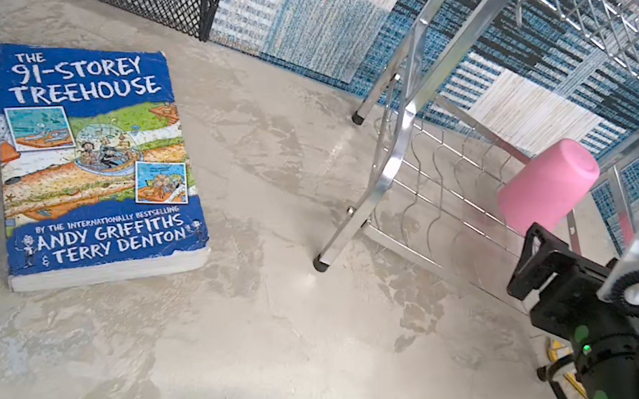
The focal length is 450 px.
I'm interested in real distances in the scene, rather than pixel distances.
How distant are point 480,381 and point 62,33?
0.529 metres

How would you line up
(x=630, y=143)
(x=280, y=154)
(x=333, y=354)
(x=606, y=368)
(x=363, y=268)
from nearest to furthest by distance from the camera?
(x=606, y=368) < (x=333, y=354) < (x=363, y=268) < (x=280, y=154) < (x=630, y=143)

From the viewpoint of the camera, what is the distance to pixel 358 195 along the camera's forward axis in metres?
0.536

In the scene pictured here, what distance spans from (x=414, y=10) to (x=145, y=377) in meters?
0.498

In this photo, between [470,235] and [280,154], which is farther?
[470,235]

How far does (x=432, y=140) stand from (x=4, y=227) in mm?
530

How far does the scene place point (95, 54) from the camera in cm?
43.2

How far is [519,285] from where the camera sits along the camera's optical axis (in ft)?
1.305

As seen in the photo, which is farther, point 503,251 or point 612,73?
point 612,73

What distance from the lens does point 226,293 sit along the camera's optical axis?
396 mm

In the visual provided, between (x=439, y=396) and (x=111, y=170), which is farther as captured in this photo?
(x=439, y=396)

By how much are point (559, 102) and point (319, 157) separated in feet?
1.518

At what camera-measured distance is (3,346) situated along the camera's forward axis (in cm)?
30.8

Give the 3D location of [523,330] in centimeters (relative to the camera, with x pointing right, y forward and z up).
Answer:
(26.0, 54.2, -15.6)

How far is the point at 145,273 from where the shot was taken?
36.5 cm

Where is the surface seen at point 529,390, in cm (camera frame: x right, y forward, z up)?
(24.6, 49.1, -20.9)

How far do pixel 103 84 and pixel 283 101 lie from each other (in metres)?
0.203

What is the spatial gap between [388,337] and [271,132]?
246 millimetres

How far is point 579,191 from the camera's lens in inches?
19.71

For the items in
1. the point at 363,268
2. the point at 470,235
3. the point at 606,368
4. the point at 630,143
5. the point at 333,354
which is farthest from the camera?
the point at 630,143

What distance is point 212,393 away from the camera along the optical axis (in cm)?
34.4

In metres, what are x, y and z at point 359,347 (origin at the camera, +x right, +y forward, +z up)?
(0.039, 0.422, -0.134)

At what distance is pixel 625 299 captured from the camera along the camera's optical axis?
33.8 cm
